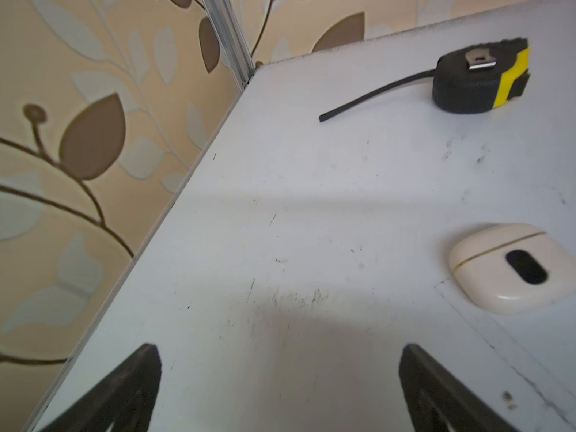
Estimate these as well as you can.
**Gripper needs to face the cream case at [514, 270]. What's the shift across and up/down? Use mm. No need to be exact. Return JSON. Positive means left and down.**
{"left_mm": -131, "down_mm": -2}

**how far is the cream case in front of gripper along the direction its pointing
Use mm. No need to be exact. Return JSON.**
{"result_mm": 47}

